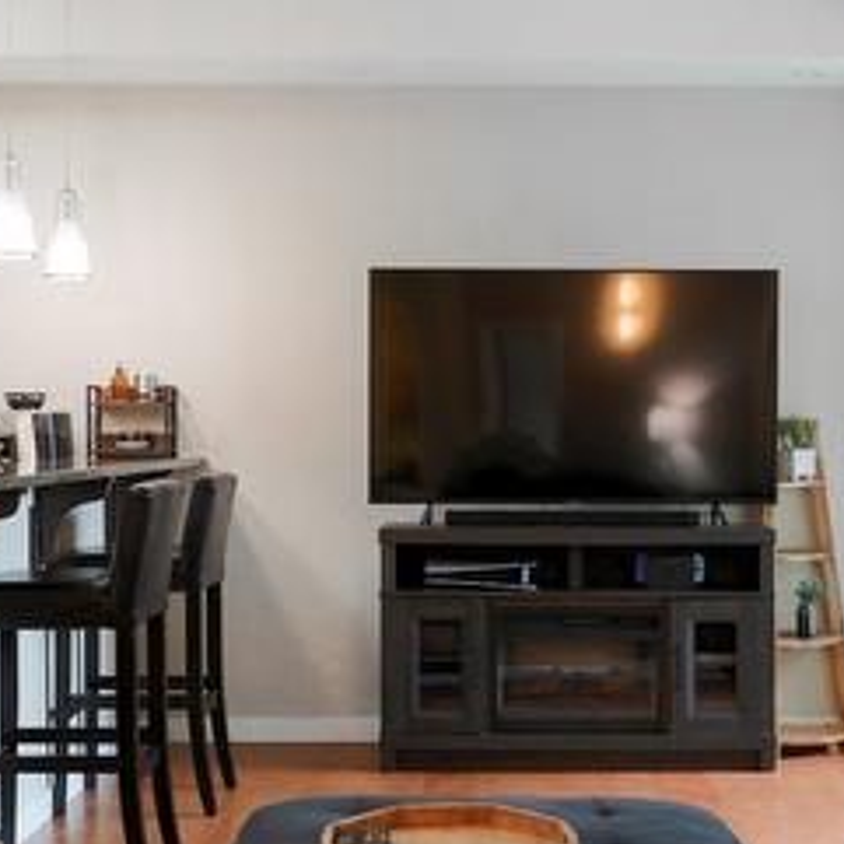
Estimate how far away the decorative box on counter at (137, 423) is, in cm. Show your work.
Edge pixels: (86, 423), (178, 423)
Actual span ≈ 33.4 cm
Span in the image = 178 - 86 = 92 px
Focal length ≈ 1650 px
Distance from the camera = focal length * actual span / span in the image = 1650 * 33.4 / 92 = 599.0 cm
